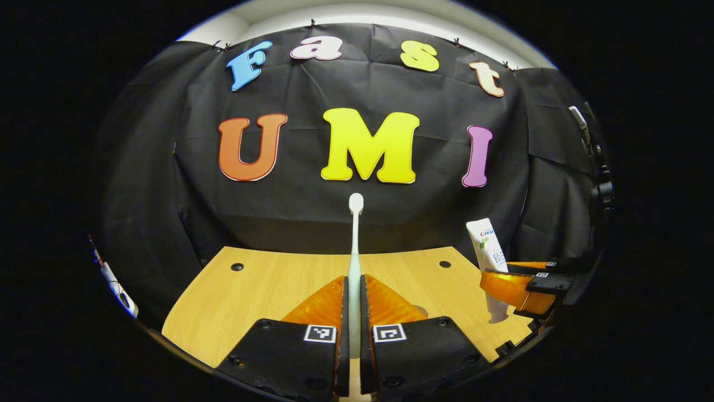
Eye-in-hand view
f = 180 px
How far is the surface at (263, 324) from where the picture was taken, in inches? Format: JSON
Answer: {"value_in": 2.1}
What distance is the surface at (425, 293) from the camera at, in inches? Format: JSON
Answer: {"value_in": 18.2}
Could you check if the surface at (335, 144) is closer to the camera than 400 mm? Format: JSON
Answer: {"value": false}
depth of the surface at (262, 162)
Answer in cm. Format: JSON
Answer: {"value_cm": 56.1}
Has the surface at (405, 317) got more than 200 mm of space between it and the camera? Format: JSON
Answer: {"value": false}
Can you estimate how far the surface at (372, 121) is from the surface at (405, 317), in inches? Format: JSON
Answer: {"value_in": 24.9}
